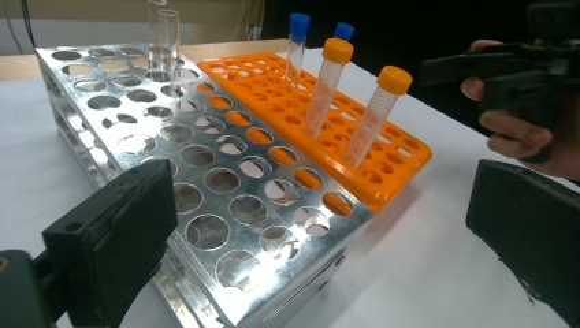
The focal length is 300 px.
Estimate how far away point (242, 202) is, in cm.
15.1
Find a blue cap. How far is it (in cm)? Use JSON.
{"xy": [344, 32], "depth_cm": 27.7}
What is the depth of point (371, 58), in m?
1.221
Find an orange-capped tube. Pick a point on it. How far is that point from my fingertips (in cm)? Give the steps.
Where the fingertips would meet: pixel (316, 169), depth ≈ 11.2 cm
Orange-capped tube: pixel (337, 51), depth ≈ 20.8 cm
Forward = object depth − fingertip depth = 20.8 − 11.2 = 9.6 cm
Right of the fingertips ≈ 2.4 cm
Down from the fingertips ≈ -8.1 cm
Total distance = √(forward² + right² + down²) = √(9.6² + 2.4² + (-8.1)²) = 12.8 cm
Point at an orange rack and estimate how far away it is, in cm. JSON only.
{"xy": [248, 74], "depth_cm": 33.7}
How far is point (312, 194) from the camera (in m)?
0.170
